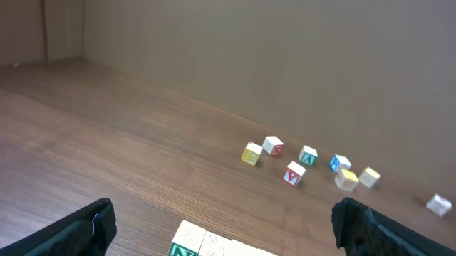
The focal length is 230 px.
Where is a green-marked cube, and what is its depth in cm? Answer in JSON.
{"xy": [308, 155], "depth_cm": 50.9}
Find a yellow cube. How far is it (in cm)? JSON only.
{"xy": [252, 151], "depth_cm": 44.2}
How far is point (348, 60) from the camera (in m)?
0.52
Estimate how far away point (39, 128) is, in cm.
35.6
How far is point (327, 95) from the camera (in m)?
0.56
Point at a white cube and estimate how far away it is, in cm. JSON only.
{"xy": [439, 205], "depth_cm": 50.1}
